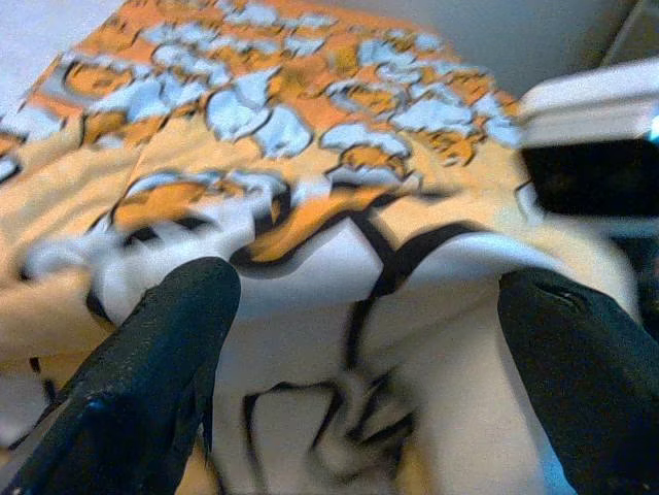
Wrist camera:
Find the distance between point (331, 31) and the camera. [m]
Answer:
1.079 meters
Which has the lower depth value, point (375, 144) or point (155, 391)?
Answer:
point (155, 391)
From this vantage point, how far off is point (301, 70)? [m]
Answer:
0.791 meters
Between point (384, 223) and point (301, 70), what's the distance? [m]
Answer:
0.760 meters
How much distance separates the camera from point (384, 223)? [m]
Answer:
0.111 meters
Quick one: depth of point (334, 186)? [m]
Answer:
0.523 meters
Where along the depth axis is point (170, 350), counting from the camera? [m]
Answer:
0.066 meters
